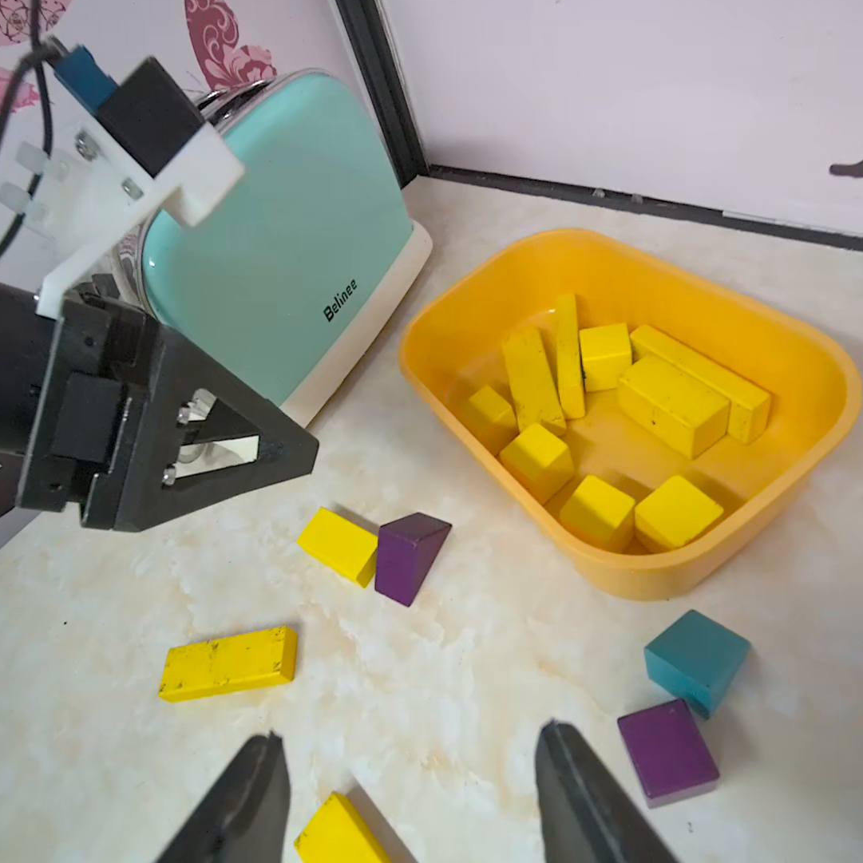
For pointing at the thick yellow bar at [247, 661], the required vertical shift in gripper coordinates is down.
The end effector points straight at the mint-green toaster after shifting 0.099 m to the left and 0.016 m up.
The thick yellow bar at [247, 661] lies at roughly 0.334 m from the camera.
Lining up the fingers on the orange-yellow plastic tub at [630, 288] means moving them 0.144 m to the right and 0.021 m up.
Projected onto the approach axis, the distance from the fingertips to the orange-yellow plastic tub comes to 0.306 m.
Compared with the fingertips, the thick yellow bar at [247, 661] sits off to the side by 0.104 m to the left.
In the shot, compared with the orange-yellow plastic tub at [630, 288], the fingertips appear lower.
